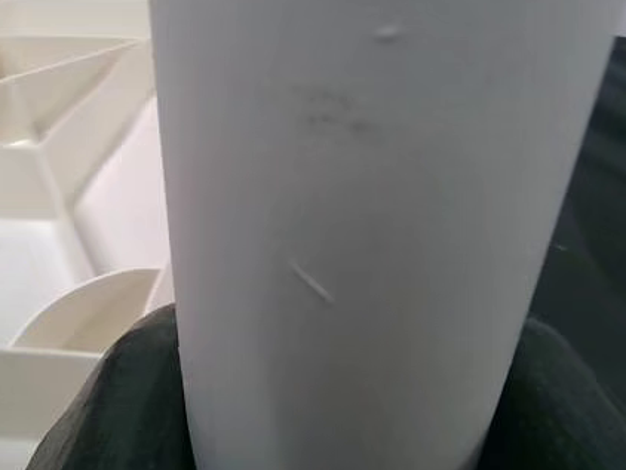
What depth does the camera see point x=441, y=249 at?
0.052 m
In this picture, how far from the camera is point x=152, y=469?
0.055 m
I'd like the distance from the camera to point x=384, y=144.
0.050 m
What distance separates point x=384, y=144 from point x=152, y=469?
0.037 m
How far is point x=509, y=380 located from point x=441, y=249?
0.022 m
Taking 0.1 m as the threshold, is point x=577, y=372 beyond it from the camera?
no
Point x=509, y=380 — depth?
0.066 m
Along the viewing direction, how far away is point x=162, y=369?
0.065 m
